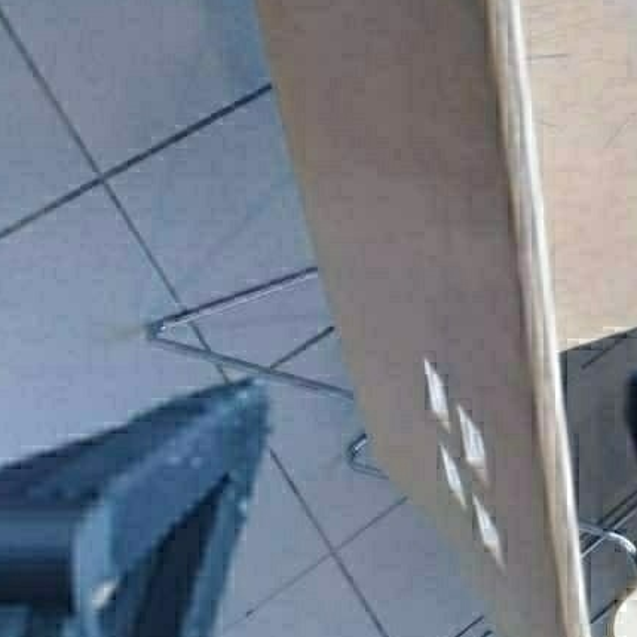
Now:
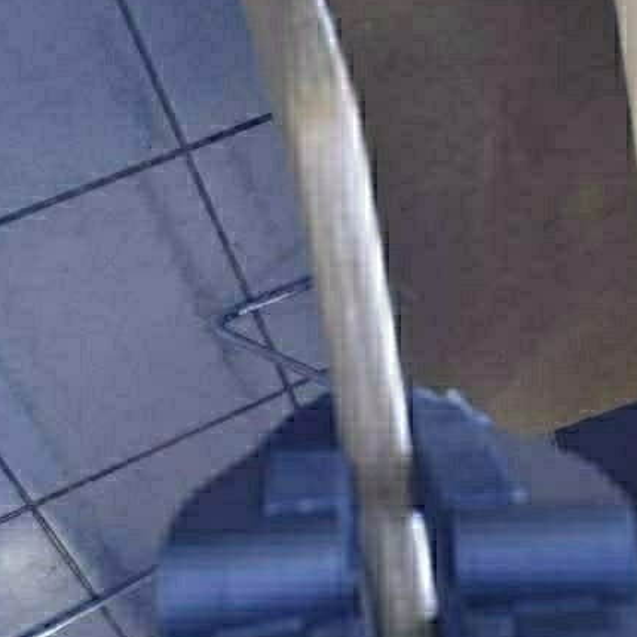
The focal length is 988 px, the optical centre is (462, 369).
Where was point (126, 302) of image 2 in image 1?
[182, 256]
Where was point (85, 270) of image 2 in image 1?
[145, 230]
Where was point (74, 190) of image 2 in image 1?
[131, 158]
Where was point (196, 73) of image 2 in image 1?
[224, 45]
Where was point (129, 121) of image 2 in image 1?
[173, 92]
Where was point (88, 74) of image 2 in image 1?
[135, 54]
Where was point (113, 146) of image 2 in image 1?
[161, 116]
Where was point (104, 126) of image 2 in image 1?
[152, 99]
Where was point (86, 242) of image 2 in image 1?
[144, 204]
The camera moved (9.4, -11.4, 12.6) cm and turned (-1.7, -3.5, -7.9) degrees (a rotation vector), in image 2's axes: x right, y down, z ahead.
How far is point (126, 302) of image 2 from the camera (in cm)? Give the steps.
Match in image 1: (182, 256)
Lens distortion: small
Corrected for the turn = (182, 256) rotated by (1.7, 3.5, 7.9) degrees = (265, 195)
Shift in x = 265 - 126 = 139 px
Pixels from centre = 265 - 462 = -197 px
Depth = (focal length × move right - pixels from centre × move ahead) / shift = (988 × 9.4 - (-197) × 12.6) / 139 = (9287.2 - (-2482.2)) / 139 = 11769.4 / 139 = 84.7 cm
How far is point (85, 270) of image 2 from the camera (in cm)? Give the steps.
Match in image 1: (145, 230)
Lens distortion: small
Corrected for the turn = (145, 230) rotated by (1.7, 3.5, 7.9) degrees = (232, 165)
Shift in x = 232 - 85 = 147 px
Pixels from centre = 232 - 462 = -230 px
Depth = (focal length × move right - pixels from centre × move ahead) / shift = (988 × 9.4 - (-230) × 12.6) / 147 = (9287.2 - (-2898)) / 147 = 12185.2 / 147 = 82.9 cm
